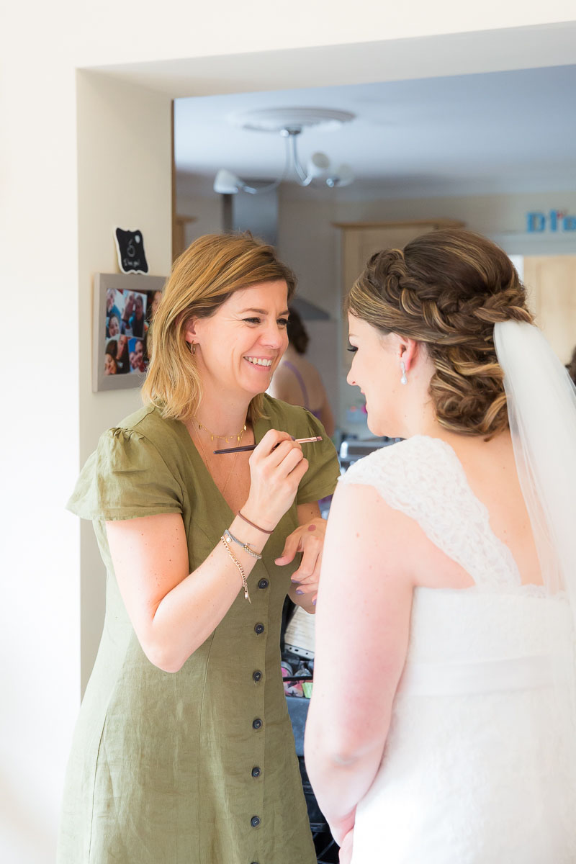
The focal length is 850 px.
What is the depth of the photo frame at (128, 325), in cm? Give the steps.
Opposite edges: (129, 274), (126, 389)
Real size ≈ 28.4 cm
Size in pixels = √((129 − 126)² + (389 − 274)²) = 115 px
Depth = focal length × real size ÷ size in pixels = 850 × 28.4 ÷ 115 = 209.9 cm
